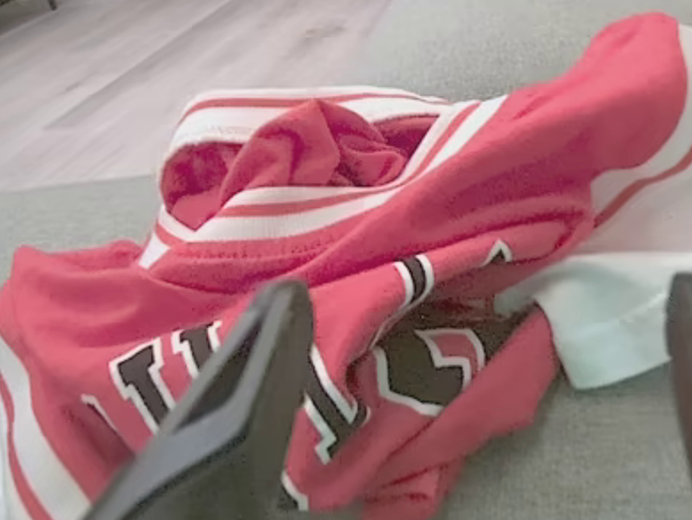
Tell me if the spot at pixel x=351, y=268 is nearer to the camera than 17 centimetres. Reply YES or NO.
NO.
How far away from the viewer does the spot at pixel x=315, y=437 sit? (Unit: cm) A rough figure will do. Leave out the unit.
20
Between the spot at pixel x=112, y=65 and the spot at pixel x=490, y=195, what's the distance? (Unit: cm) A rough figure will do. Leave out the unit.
221
